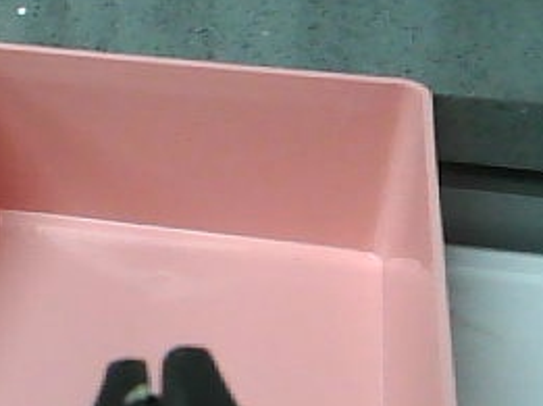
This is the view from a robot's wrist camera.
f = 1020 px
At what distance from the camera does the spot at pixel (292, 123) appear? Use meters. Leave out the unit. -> 0.513
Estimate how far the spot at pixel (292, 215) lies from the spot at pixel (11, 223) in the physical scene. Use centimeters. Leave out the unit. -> 15.1
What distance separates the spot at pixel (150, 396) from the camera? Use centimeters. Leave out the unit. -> 10.2
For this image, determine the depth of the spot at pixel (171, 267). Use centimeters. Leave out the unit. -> 52.6
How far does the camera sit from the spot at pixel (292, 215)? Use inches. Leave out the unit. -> 21.4
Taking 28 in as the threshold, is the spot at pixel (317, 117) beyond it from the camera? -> no
